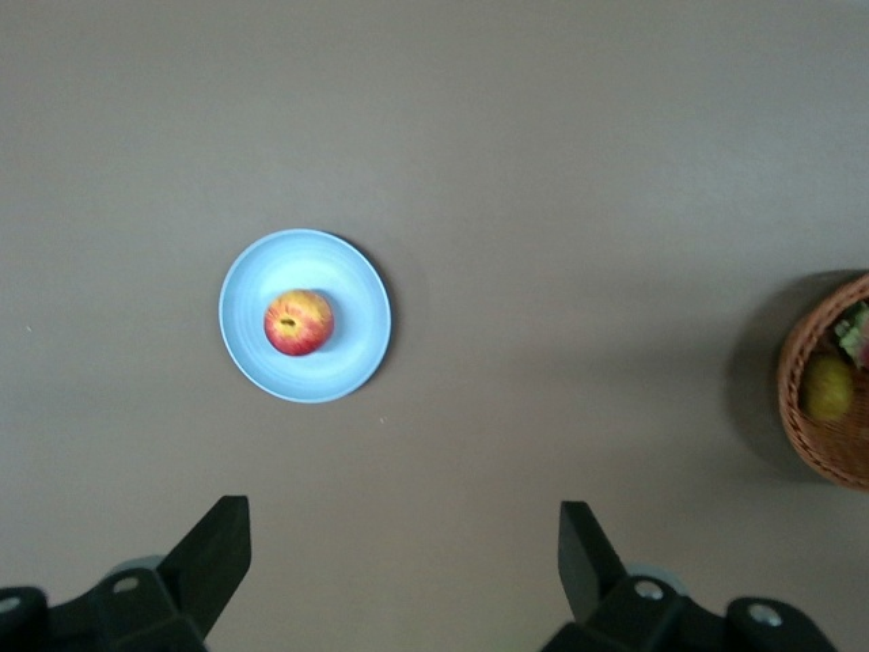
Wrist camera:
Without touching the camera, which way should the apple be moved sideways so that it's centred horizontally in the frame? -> Right
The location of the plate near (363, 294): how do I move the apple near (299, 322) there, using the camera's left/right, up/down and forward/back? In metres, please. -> 0.062 m to the right / 0.033 m up / 0.042 m forward
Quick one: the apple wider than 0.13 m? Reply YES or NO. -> NO
